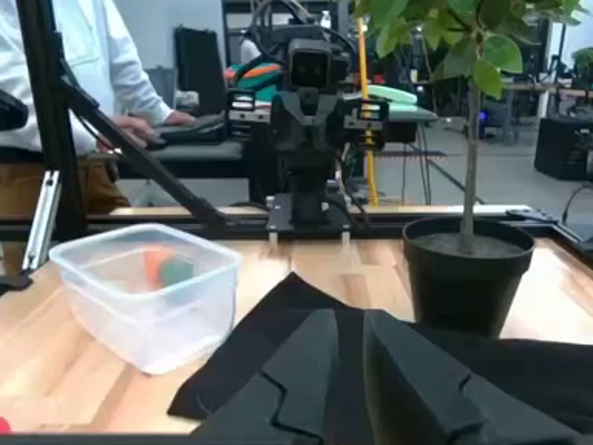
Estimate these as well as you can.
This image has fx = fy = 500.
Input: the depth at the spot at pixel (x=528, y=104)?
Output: 200.4 inches.
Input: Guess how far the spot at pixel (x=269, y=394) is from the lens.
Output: 2.6 inches.
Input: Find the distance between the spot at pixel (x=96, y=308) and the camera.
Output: 17.8 inches.
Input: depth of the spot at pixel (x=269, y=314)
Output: 19.6 inches.
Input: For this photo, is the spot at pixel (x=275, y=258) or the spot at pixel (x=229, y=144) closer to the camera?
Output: The spot at pixel (x=275, y=258).
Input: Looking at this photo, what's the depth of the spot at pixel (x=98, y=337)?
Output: 19.1 inches.
